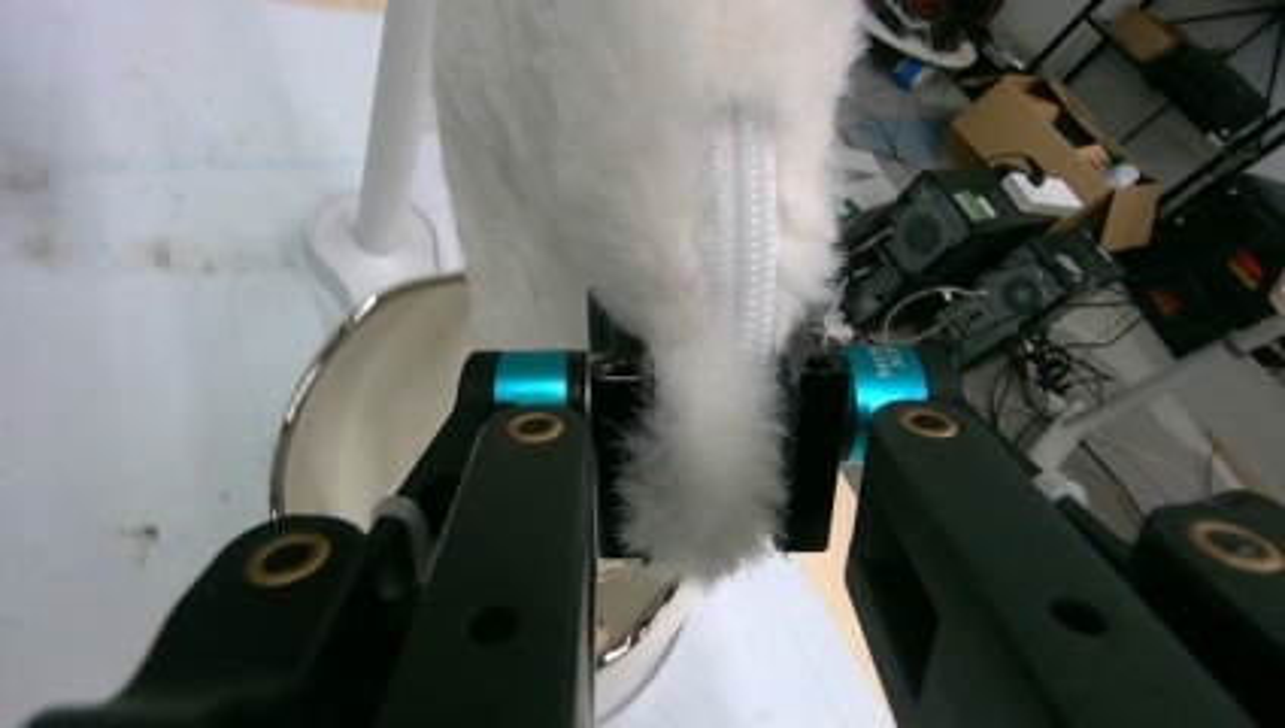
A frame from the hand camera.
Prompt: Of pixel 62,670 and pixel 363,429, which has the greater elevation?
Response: pixel 363,429

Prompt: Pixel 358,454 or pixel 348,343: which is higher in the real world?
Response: pixel 348,343

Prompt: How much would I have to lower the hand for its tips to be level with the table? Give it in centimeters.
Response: approximately 18 centimetres

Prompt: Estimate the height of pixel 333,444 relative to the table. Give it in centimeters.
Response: approximately 6 centimetres

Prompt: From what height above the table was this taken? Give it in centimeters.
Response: approximately 26 centimetres

